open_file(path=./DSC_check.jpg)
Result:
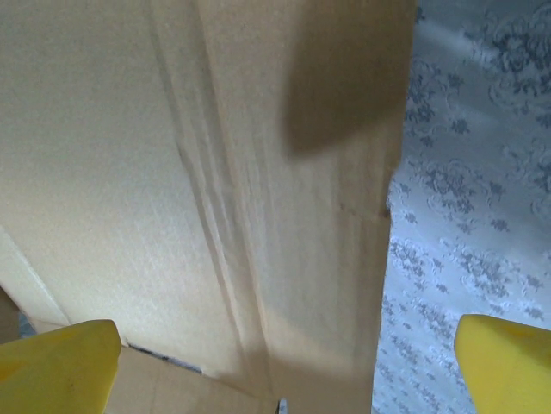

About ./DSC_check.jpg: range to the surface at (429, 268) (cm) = 36
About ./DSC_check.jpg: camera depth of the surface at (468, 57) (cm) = 23
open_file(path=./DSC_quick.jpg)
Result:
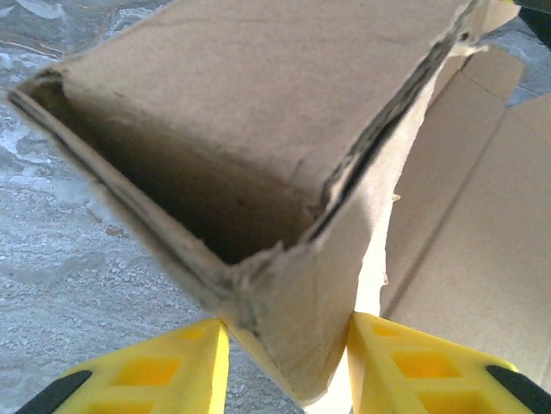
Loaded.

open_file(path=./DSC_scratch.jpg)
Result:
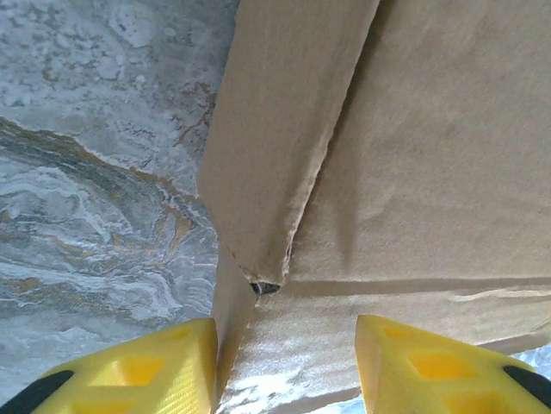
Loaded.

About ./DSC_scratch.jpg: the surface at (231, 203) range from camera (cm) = 9
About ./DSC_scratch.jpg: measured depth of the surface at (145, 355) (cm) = 7
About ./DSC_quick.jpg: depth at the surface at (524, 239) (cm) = 24
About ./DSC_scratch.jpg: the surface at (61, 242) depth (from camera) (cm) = 10
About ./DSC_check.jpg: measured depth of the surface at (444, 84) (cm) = 25
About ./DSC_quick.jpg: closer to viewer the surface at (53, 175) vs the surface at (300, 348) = surface at (300, 348)
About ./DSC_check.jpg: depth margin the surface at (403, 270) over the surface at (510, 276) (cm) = 11
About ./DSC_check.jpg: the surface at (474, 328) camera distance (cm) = 8
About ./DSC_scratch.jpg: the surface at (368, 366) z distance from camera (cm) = 8
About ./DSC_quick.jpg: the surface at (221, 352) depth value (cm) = 9
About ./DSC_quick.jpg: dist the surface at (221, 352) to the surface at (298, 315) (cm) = 3
